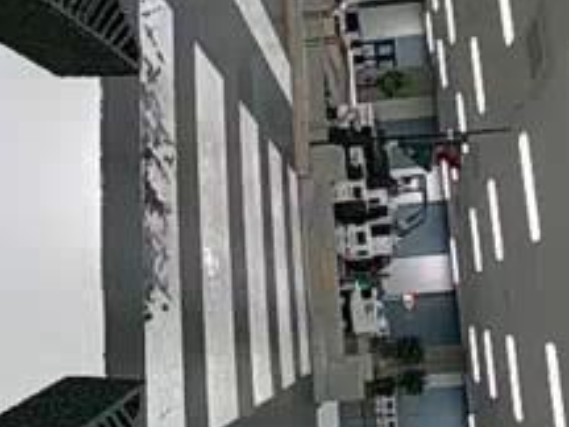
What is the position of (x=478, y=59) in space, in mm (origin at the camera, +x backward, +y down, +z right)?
(-8427, -2344, 2942)

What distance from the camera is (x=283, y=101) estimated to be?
6.265 m

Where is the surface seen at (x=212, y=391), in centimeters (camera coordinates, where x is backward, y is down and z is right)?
(-319.0, 97.8, -38.7)

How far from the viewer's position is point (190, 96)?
10.899 feet

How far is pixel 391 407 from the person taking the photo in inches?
523.55

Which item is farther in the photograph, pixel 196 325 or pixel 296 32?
pixel 296 32

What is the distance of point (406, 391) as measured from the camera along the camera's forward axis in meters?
13.107

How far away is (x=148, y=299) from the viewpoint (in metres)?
2.528

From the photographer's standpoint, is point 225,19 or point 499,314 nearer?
point 225,19

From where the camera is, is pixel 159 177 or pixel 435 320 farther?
pixel 435 320

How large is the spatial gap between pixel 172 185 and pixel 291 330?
2910mm

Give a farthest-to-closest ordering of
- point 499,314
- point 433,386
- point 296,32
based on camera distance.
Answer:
1. point 433,386
2. point 499,314
3. point 296,32

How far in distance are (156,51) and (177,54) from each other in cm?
31.4

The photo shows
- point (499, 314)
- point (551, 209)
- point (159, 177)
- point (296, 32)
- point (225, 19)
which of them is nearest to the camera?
point (159, 177)

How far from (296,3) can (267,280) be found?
3.785m

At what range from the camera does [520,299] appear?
283.22 inches

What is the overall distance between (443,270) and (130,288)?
1159.6cm

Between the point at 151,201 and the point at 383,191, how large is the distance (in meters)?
7.896

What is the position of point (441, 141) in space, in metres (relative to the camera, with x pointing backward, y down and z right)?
(-6.407, -0.831, 1.801)

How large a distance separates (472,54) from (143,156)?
755.8 centimetres

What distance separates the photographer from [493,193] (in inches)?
328.82

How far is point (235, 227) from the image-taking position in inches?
154.91

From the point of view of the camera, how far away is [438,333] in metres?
13.088
